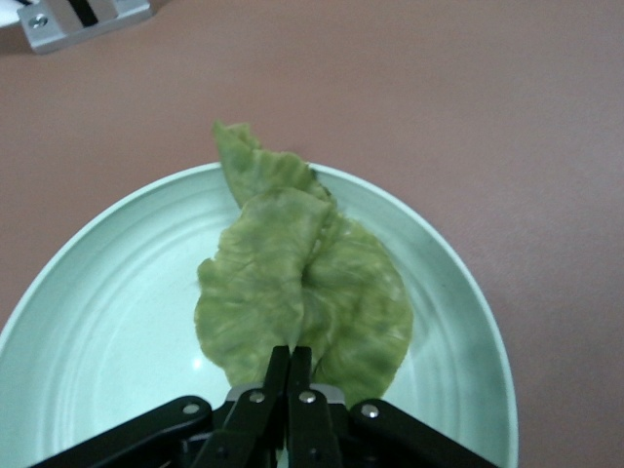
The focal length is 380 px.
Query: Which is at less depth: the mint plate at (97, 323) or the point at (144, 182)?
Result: mint plate at (97, 323)
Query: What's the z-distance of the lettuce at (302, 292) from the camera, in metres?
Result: 0.166
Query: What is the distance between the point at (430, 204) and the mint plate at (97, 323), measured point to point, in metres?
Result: 0.173
